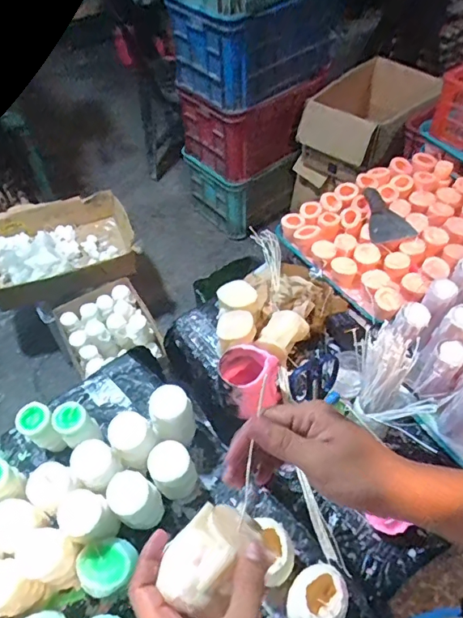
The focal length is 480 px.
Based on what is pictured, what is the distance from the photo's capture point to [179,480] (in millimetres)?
631

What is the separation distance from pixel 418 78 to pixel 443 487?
1.881m

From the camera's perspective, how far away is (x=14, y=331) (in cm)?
173.5

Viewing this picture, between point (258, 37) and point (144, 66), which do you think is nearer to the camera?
point (258, 37)

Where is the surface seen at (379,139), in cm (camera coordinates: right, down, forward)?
(46.2, -52.7, 153.5)

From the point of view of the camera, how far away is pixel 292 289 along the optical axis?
0.904 meters

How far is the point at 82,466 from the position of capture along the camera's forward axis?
652mm

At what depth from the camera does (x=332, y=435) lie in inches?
14.18

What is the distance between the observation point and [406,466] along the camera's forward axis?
0.353 m

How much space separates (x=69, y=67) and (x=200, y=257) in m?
1.126

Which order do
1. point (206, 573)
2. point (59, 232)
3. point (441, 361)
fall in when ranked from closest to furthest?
point (206, 573), point (441, 361), point (59, 232)

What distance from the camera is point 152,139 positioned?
207.9 cm

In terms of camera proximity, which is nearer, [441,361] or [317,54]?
[441,361]

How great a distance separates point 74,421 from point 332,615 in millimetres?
428

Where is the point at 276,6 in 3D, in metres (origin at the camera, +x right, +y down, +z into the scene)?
(0.126, -0.849, 1.398)

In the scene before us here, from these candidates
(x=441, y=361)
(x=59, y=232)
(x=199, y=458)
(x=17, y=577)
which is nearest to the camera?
(x=17, y=577)

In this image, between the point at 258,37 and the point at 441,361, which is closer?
the point at 441,361

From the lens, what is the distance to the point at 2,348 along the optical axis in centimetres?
171.8

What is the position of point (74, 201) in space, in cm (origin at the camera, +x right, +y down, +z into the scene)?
(-53.2, -36.0, 162.7)

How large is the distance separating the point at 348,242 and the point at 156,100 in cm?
130.1

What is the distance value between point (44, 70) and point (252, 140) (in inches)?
45.67

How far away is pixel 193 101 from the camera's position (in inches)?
66.08

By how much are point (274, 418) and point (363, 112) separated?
1657 mm
